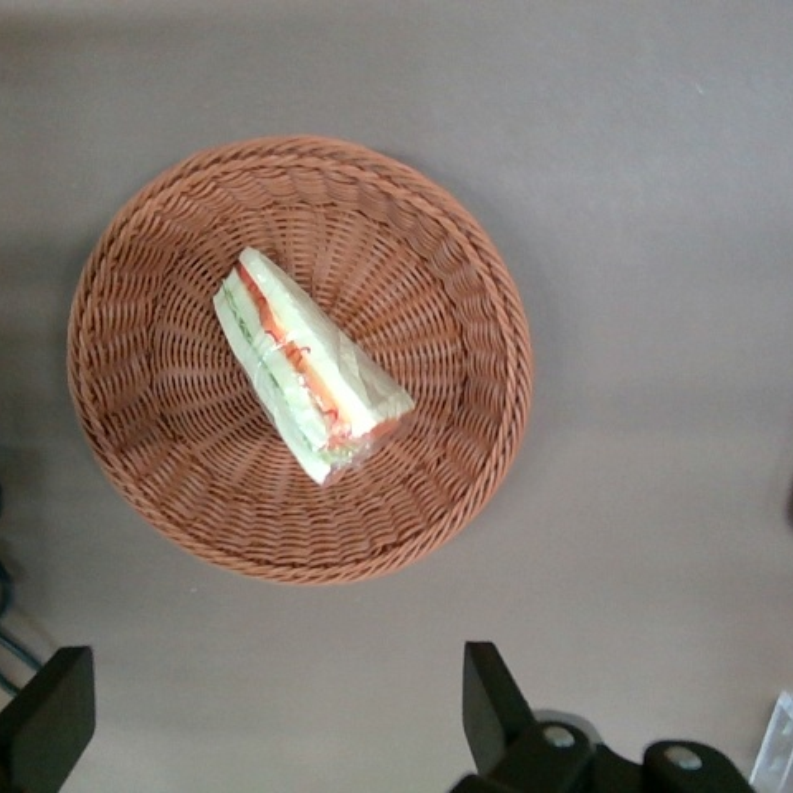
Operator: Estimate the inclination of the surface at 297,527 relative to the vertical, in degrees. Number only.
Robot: 31
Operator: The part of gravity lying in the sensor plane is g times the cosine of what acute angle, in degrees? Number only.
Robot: 72
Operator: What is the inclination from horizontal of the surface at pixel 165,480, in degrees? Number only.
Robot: 58
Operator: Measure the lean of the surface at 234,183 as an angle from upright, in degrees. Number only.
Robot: 31
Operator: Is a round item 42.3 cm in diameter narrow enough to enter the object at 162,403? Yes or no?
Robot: No
